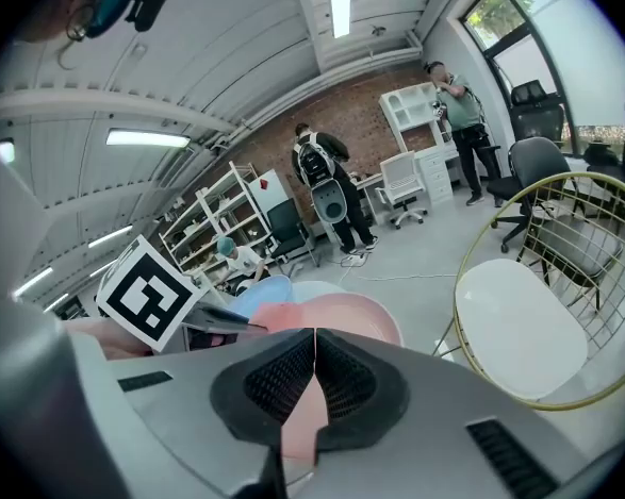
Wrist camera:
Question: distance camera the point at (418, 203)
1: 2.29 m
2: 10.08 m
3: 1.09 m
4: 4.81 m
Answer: 1

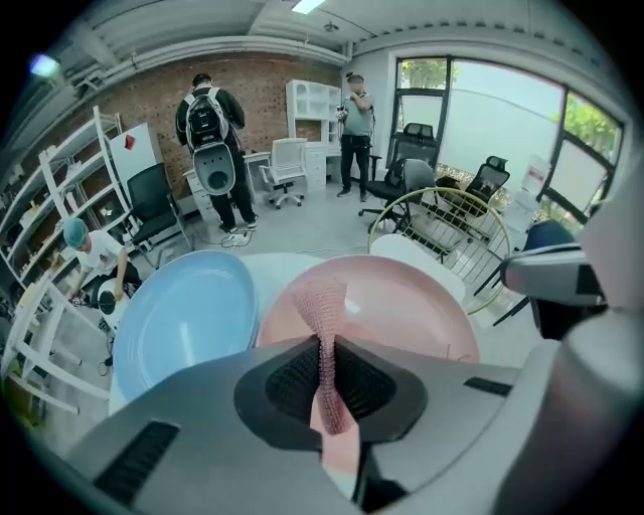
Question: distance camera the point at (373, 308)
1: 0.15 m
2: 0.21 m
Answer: 2

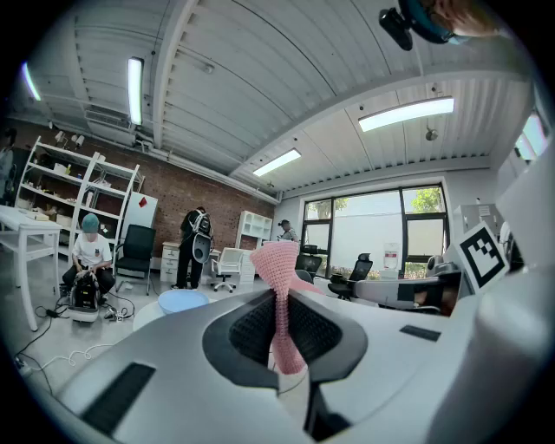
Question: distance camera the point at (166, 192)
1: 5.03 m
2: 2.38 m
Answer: 2

